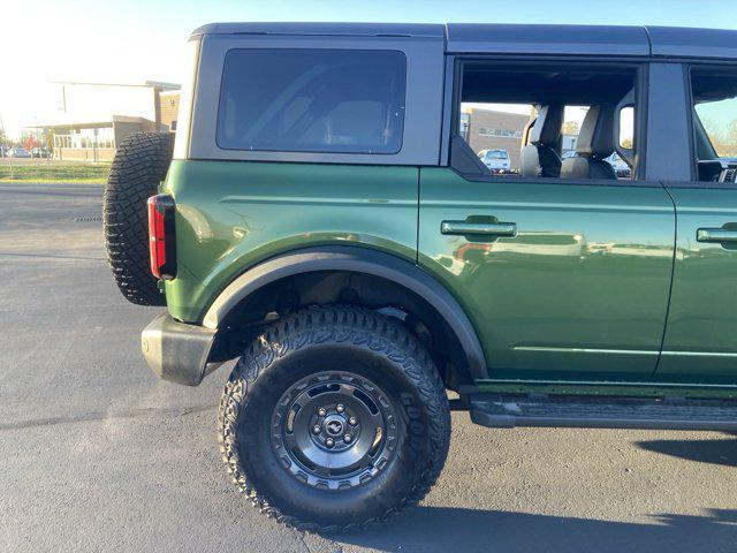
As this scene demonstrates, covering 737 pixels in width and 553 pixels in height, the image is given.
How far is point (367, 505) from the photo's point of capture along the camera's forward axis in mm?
2855

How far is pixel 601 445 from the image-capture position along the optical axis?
12.3 ft

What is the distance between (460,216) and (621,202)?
76cm

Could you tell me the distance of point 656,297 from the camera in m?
2.79

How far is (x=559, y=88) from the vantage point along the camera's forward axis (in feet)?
13.2

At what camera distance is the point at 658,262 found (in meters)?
2.77

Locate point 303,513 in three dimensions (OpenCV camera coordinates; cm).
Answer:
(-31, 114, 286)

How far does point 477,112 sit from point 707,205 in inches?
98.3

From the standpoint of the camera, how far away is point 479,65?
297cm

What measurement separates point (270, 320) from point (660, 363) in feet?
6.64

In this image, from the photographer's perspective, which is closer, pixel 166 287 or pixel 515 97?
pixel 166 287

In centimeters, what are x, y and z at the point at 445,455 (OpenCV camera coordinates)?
(37, 86, 286)

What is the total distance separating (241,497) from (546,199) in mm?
2177

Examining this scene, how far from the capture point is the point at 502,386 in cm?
304

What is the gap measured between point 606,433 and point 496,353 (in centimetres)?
151

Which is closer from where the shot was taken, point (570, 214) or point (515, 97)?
point (570, 214)

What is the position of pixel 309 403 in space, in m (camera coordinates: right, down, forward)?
(-0.29, 0.62, 2.89)

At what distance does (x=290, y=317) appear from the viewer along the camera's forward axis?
9.66 ft

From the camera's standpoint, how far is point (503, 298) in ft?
9.29

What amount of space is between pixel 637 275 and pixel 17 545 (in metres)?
3.12

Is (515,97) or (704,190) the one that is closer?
(704,190)
